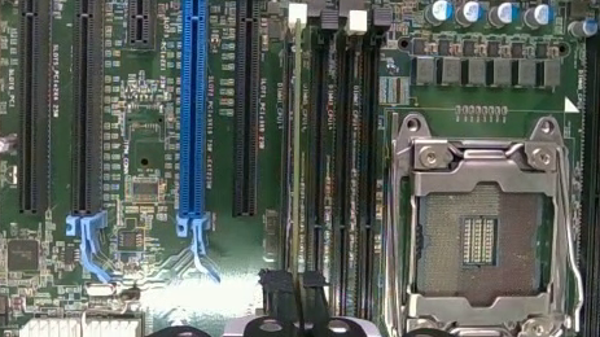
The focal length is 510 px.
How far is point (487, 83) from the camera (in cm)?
20.5
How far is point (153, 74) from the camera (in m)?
0.203
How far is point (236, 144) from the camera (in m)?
0.203
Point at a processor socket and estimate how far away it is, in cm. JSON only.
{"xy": [480, 224], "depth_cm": 20.8}
